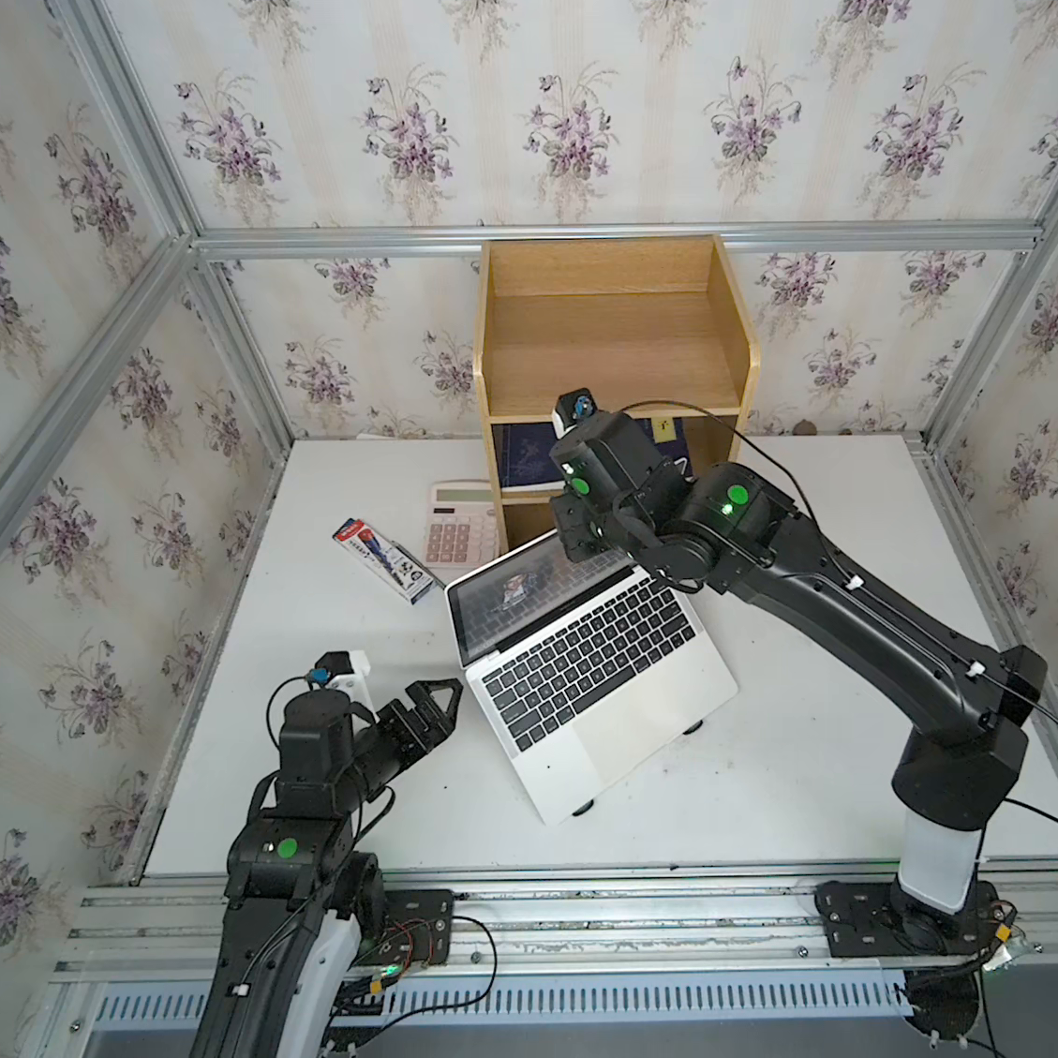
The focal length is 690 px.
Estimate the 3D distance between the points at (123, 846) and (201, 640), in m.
0.279
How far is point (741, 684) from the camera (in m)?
0.922
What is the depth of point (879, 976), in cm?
72.2
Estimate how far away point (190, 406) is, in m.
0.998
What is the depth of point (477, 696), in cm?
81.1
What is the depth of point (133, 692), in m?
0.864
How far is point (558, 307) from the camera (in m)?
0.951
